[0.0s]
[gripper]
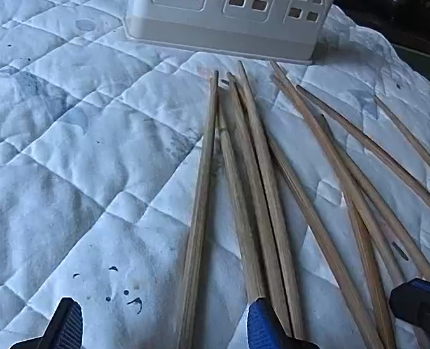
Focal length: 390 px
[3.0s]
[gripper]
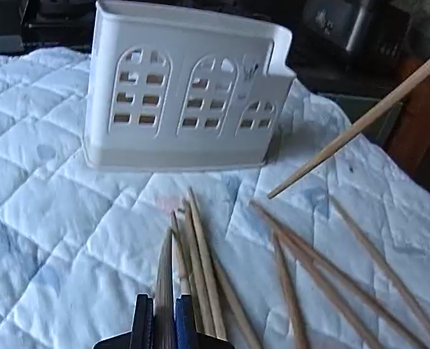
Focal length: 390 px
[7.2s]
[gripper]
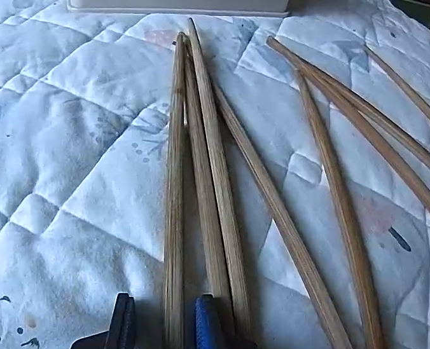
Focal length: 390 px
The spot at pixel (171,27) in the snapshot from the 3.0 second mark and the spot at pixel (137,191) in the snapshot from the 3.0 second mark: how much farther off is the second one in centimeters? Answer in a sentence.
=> The spot at pixel (137,191) in the snapshot from the 3.0 second mark sits 4.7 centimeters further back.
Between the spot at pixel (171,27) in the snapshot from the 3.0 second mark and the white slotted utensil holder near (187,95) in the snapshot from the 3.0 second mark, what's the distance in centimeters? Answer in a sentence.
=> They're about 6.4 centimeters apart.
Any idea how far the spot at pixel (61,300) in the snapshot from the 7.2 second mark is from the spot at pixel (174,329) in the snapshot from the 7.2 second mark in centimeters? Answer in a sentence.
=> I get 3.9 centimeters.
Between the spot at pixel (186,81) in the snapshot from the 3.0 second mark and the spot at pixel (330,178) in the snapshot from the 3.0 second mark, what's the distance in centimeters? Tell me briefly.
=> Around 22.4 centimeters, point to point.
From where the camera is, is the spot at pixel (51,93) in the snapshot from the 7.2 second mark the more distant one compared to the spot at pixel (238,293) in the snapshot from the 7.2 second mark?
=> yes
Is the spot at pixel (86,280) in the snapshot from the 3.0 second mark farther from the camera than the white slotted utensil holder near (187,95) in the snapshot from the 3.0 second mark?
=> no
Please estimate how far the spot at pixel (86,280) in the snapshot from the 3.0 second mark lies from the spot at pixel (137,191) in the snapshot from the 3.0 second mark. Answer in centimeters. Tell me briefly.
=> Estimated: 10.9 centimeters.
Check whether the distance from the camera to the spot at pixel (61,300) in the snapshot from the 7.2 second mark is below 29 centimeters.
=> yes
